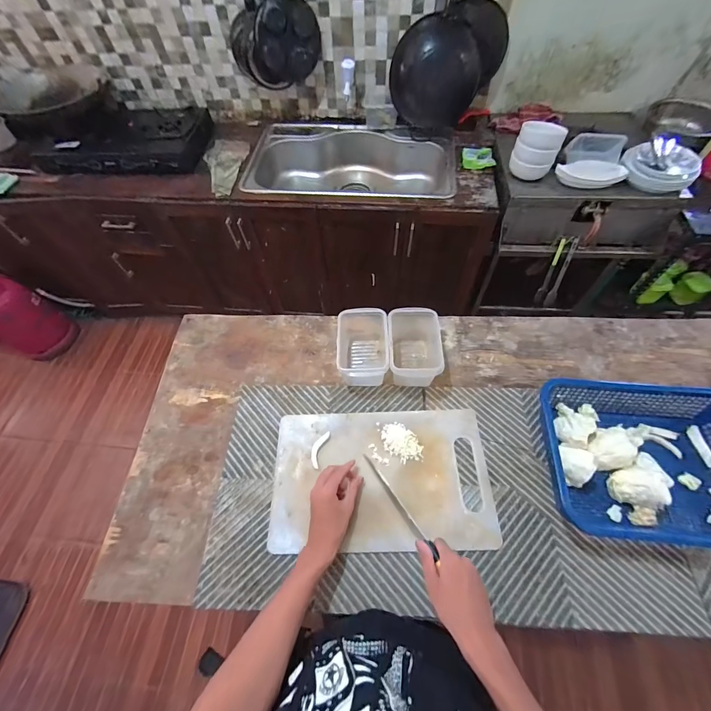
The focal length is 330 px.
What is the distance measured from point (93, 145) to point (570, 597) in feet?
6.76

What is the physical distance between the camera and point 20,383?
5.905 feet

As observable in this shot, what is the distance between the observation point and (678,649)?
1.19 metres

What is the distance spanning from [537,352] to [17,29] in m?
2.32

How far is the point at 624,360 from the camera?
0.73m

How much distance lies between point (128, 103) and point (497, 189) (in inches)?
66.69

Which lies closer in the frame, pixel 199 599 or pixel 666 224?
pixel 199 599

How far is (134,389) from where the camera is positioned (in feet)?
6.00

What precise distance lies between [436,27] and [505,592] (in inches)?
64.07

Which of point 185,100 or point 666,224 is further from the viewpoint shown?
point 185,100

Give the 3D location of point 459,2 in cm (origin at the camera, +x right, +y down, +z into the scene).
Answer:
(34.4, -117.3, 111.0)

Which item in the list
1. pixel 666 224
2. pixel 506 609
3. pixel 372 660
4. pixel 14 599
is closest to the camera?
pixel 372 660

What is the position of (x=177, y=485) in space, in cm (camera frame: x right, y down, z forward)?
(-34.7, 25.4, 65.1)

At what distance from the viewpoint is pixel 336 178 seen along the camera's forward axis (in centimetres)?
160.1

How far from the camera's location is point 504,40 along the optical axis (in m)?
1.22

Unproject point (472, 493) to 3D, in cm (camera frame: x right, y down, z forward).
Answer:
(21.2, 25.1, 60.7)

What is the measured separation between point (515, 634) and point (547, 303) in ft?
4.01

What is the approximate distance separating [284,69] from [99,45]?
2.581ft

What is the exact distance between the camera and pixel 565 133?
3.510 ft

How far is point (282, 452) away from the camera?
657 millimetres

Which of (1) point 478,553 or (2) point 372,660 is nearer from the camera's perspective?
(2) point 372,660

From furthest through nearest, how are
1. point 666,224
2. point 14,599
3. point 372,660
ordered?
1. point 14,599
2. point 666,224
3. point 372,660

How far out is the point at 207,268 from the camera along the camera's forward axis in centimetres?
163.2
